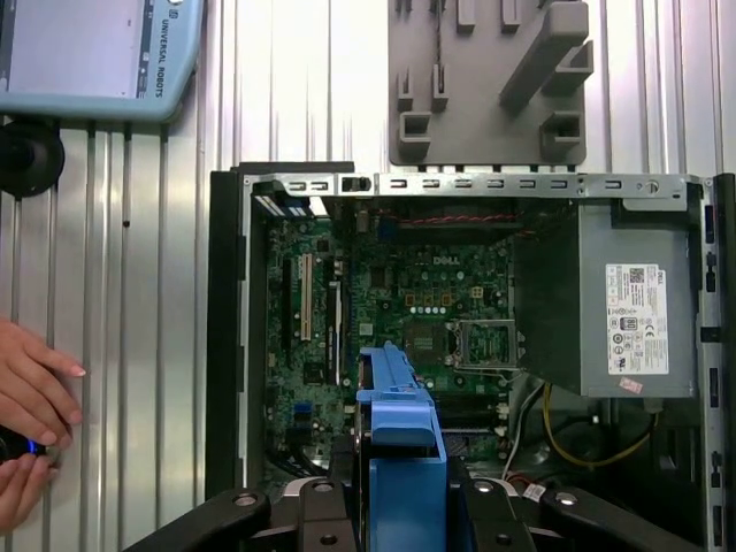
(1) Compute the depth of pixel (261, 520) in camera coordinates. Report lengths in mm. Leave out the unit.
Solution: 105
(2) Which is closer to the camera if you compare pixel (711, 342) and pixel (457, 135)?
Solution: pixel (711, 342)
(3) camera distance: pixel (44, 198) less than pixel (251, 194)? Reply YES or NO.
Solution: NO
